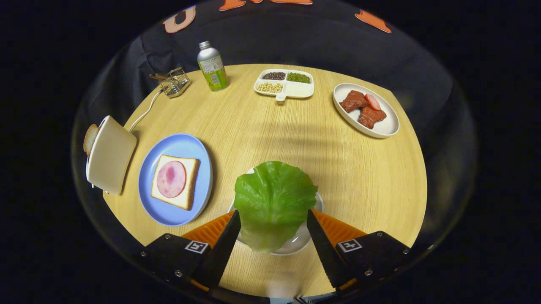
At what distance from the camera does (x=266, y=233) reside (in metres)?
0.134

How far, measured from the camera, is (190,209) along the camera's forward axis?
7.67 inches

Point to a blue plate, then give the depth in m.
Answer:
(179, 145), 0.247 m

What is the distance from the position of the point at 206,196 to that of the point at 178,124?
0.255 metres

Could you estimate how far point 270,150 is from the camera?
0.825ft

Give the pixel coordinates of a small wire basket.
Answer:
(175, 82)

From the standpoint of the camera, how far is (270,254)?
173 mm

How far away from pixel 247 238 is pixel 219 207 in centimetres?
9.3

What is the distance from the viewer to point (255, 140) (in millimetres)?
262

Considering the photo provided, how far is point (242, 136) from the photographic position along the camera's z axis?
268 mm

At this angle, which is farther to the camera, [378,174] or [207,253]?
[378,174]

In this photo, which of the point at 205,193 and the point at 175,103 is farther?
the point at 175,103

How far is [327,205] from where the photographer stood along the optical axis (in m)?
0.202

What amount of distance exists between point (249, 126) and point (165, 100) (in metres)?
0.433

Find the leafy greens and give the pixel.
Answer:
(274, 198)

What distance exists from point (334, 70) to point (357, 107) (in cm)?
28.3

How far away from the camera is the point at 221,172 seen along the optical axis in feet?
0.774

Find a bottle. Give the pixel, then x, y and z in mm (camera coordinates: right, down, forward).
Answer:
(212,67), at (-159, -267, 259)

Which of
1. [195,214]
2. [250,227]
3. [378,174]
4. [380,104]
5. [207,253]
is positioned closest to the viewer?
[207,253]

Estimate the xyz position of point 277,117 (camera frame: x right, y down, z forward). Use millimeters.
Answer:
(6, -99, 284)

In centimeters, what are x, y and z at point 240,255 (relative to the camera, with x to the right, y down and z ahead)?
(-5.8, 19.2, 17.3)

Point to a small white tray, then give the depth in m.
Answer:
(302, 240), 0.176 m

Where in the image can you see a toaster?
(110, 154)
